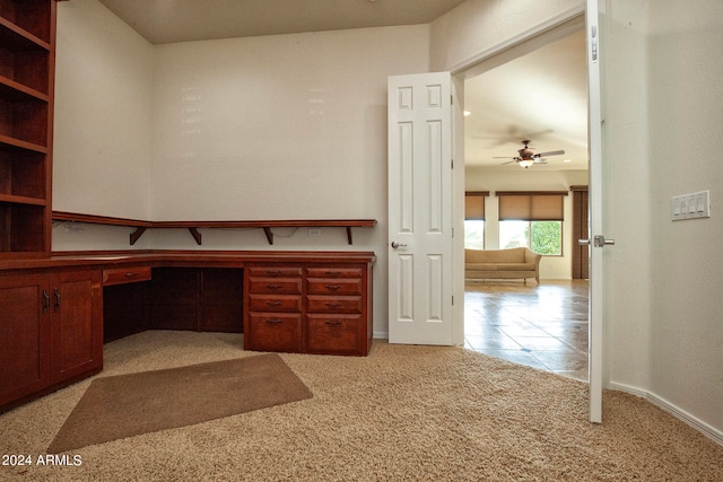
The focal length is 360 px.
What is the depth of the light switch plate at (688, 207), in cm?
170.8
